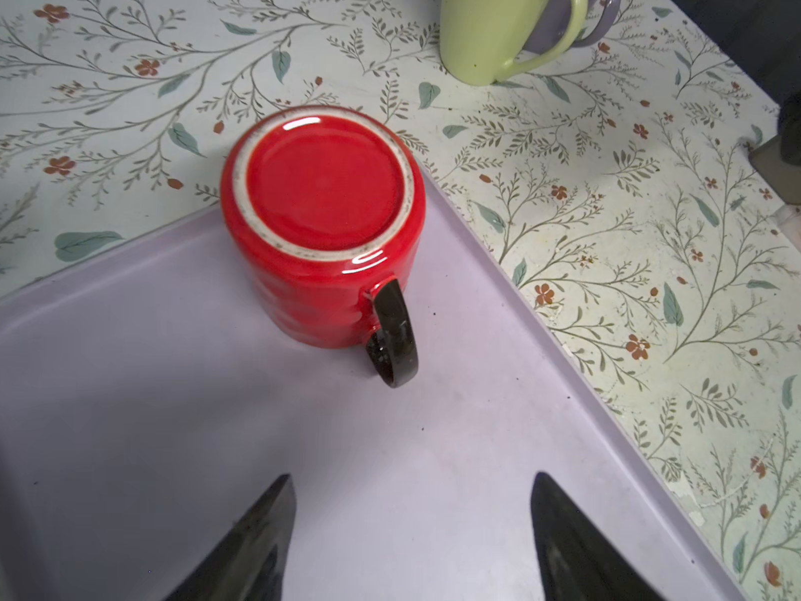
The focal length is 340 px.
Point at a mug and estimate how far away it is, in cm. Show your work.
Pixel: (323, 189)
Edges: (234, 240), (416, 249)
Size in the image = sqrt((416 - 234)^2 + (249 - 240)^2) = 182 px
Real size: about 6.9 cm
Distance from the camera = focal length * real size / size in the image = 340 * 6.9 / 182 = 12.9 cm
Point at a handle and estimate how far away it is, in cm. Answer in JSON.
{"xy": [390, 347], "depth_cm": 14.8}
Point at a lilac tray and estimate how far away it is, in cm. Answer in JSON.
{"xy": [133, 401], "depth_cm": 16.9}
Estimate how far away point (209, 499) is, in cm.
16.3
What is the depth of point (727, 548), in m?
0.20
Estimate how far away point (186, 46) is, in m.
0.25
